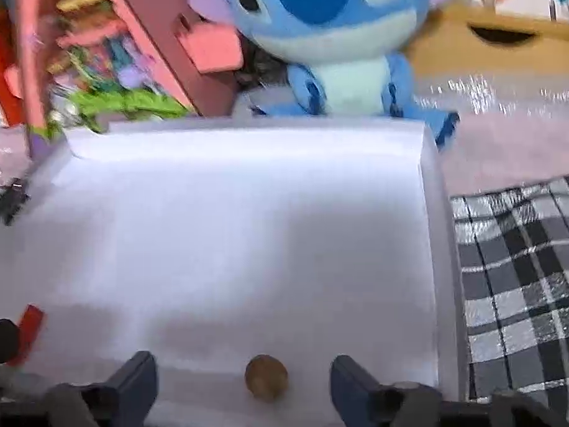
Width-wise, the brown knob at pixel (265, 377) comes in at 1.9 centimetres.
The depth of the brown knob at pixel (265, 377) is 20.0 centimetres.
